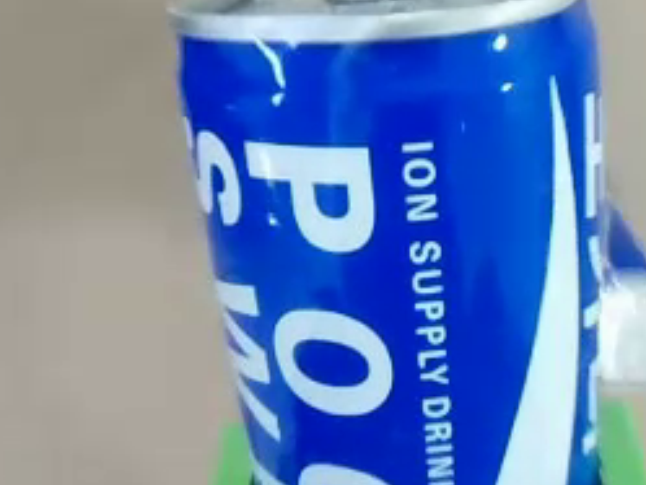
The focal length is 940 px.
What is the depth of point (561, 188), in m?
0.10
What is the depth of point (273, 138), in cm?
9.4
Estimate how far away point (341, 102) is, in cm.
9.0
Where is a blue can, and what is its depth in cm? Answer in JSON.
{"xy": [393, 115], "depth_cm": 9.0}
